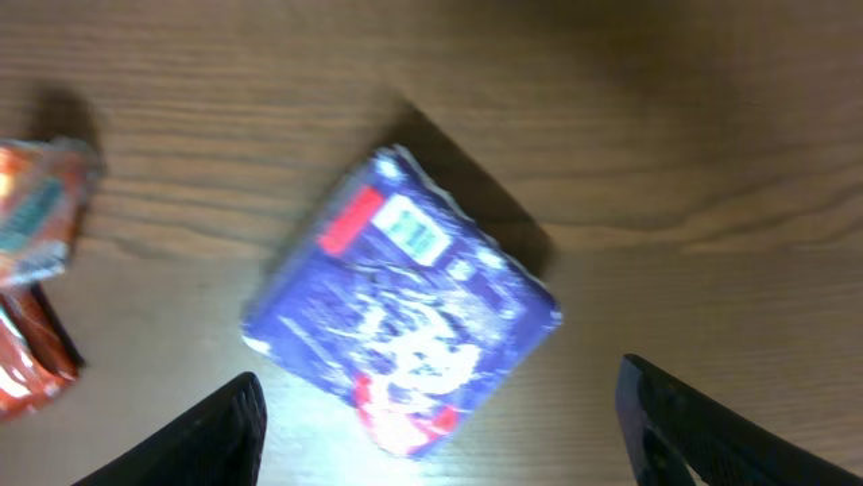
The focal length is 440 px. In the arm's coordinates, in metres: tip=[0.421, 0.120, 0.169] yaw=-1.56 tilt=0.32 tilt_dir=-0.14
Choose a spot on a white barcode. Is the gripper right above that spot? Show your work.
White barcode: at (399, 220)
Spot straight below the gripper: (416, 285)
Gap right in the image ≈ -0.009 m
Gap up in the image ≈ 0.031 m
Image right, in the arm's axes = (cos(yaw), sin(yaw)) = (cos(-1.56), sin(-1.56)) = (0.011, -1.000)
Image up, in the arm's axes = (-sin(yaw), cos(yaw)) = (1.000, 0.011)
Move = gap right × image right + gap up × image up = -0.009 × (0.011, -1.000) + 0.031 × (1.000, 0.011) = (0.031, 0.009) m
Target = tip + move = (0.421, 0.120) + (0.031, 0.009) = (0.452, 0.129) m
Distance to move = √(0.031² + 0.009²) = 0.032 m
Lined up (within 0.02 m)? 0.032 ≥ 0.02, so no
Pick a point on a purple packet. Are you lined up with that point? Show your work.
Purple packet: at (399, 312)
Spot straight below the gripper: (416, 285)
Gap right in the image ≈ -0.008 m
Gap up in the image ≈ -0.014 m
Image right, in the arm's axes = (cos(yaw), sin(yaw)) = (cos(-1.56), sin(-1.56)) = (0.011, -1.000)
Image up, in the arm's axes = (-sin(yaw), cos(yaw)) = (1.000, 0.011)
Move = gap right × image right + gap up × image up = -0.008 × (0.011, -1.000) + (-0.014) × (1.000, 0.011) = (-0.014, 0.008) m
Target = tip + move = (0.421, 0.120) + (-0.014, 0.008) = (0.407, 0.128) m
Distance to move = √((-0.014)² + 0.008²) = 0.016 m
Lined up (within 0.02 m)? 0.016 < 0.02, so yes
